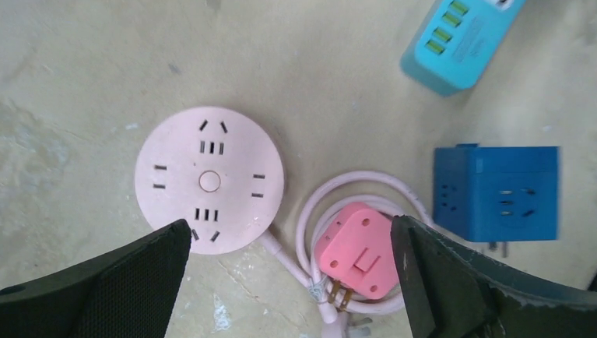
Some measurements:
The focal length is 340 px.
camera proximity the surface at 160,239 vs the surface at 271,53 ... the surface at 160,239
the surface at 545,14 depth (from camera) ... 248 millimeters
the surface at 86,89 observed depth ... 252 millimeters
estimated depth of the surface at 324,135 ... 253 millimeters
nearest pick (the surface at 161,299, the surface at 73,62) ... the surface at 161,299
